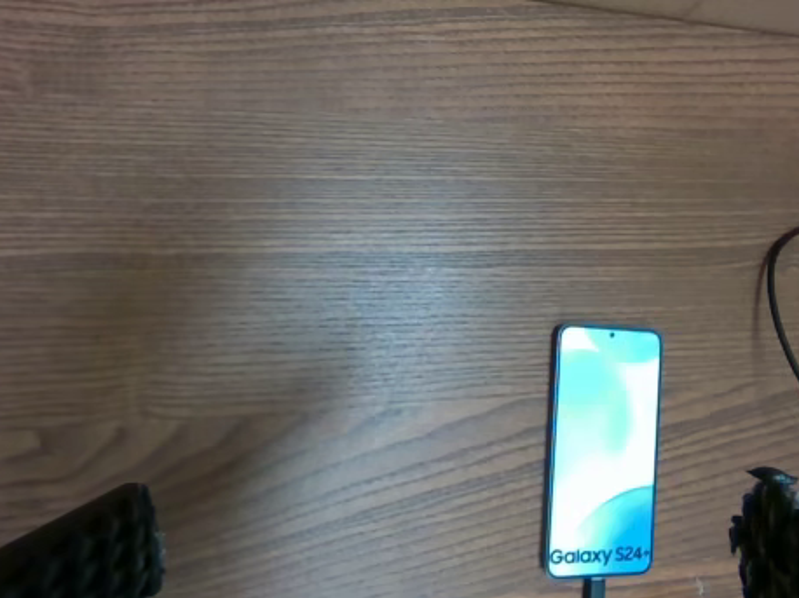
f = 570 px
Does the phone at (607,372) lie closer than 200 mm to the tips of the claw? (yes/no)
Answer: no
